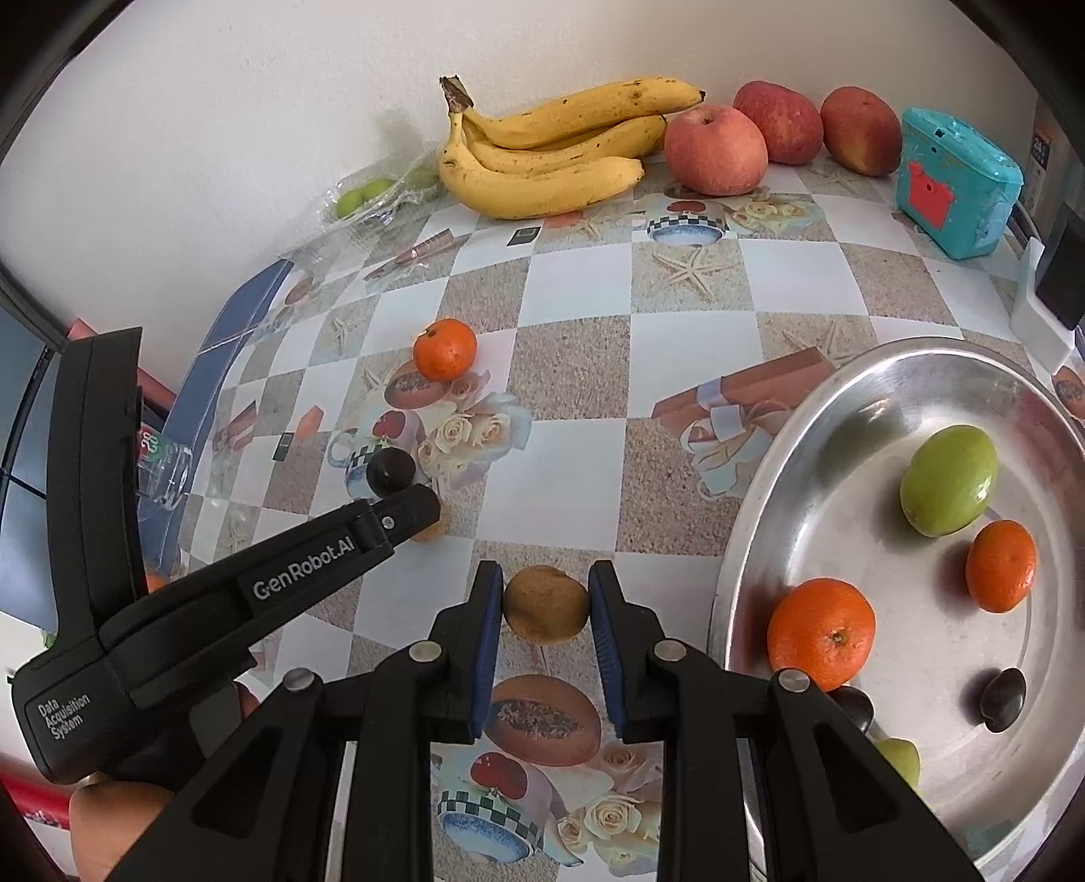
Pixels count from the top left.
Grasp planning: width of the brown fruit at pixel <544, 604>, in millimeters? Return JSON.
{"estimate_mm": 23}
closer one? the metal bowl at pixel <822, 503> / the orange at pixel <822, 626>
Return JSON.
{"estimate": "orange"}
